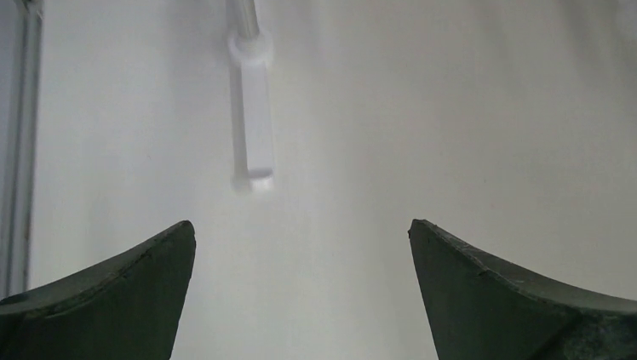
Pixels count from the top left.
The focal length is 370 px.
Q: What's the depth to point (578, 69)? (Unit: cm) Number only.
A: 47
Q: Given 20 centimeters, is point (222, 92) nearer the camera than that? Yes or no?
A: no
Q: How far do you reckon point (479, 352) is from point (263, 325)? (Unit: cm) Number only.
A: 33
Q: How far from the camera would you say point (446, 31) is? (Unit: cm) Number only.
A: 49
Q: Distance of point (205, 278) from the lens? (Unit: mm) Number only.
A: 401
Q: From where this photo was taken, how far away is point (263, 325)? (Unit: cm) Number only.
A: 39
